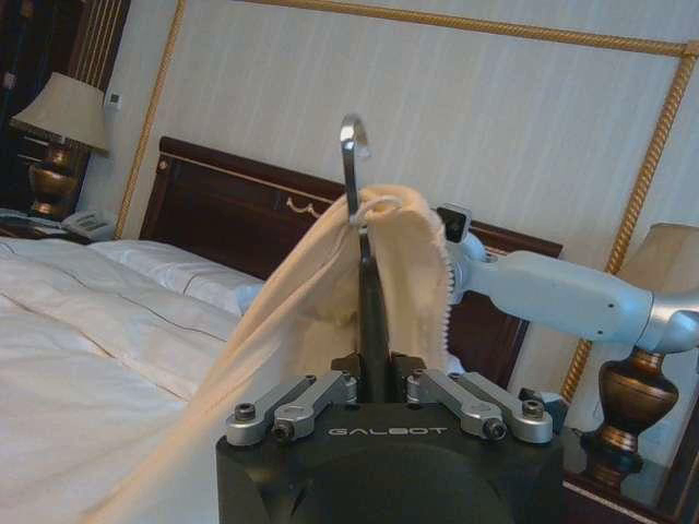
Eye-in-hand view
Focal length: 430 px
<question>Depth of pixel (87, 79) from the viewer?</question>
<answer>~246.8 cm</answer>
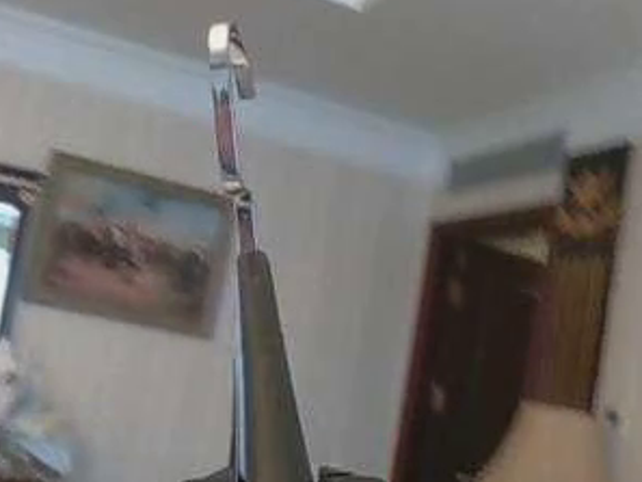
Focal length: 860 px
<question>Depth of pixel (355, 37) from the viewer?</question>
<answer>~310.7 cm</answer>
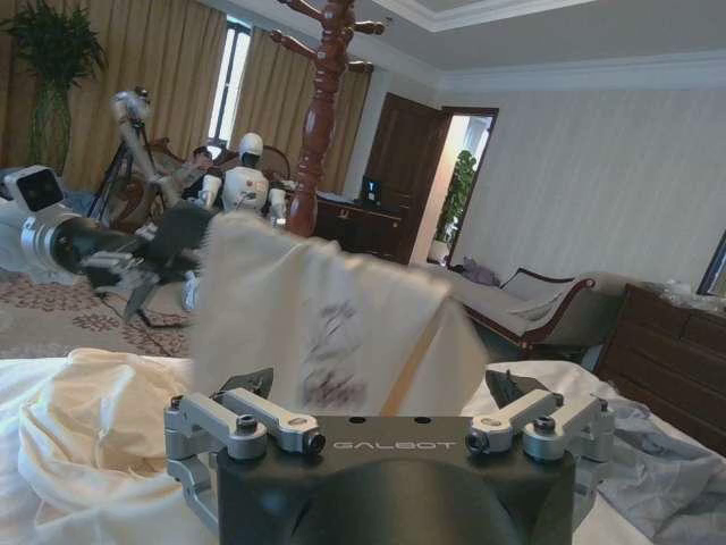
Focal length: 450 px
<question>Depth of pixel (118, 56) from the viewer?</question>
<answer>~414.5 cm</answer>
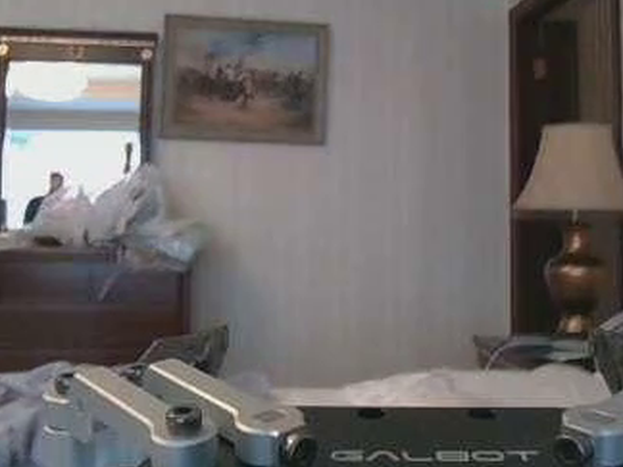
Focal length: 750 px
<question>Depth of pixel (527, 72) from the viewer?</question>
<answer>~368.6 cm</answer>
